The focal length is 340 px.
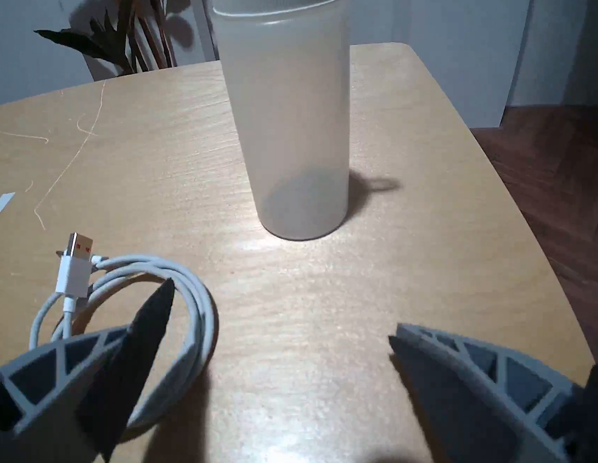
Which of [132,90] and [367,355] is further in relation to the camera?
[132,90]

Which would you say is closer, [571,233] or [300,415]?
[300,415]

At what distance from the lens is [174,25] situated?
3.975 ft

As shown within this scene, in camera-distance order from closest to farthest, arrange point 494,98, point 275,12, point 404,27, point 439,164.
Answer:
point 275,12 < point 439,164 < point 404,27 < point 494,98

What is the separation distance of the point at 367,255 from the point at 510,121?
6.012 ft

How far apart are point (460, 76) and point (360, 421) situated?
63.64 inches

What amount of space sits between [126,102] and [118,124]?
0.047 meters

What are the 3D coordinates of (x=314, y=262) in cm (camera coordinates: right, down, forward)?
(0.8, 1.5, 17.1)

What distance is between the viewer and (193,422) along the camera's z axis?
124 millimetres

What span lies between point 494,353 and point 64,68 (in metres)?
1.932

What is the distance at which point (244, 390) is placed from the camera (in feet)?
0.429

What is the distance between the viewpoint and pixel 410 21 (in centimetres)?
123.6

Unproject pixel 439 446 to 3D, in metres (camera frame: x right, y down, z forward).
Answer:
(0.049, 0.075, 0.111)

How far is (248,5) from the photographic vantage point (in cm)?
10.0

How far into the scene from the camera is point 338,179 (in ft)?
0.523

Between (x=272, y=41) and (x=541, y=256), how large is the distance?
0.156 m

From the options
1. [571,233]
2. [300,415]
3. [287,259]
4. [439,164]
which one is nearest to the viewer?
[300,415]

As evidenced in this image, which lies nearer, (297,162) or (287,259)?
(297,162)

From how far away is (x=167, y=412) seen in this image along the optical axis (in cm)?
12.4

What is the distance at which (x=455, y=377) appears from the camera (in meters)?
0.078

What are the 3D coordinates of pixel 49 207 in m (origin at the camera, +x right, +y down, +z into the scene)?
(-0.180, -0.017, 0.225)

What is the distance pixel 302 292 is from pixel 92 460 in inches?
4.11

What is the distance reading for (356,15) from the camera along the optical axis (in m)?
1.388
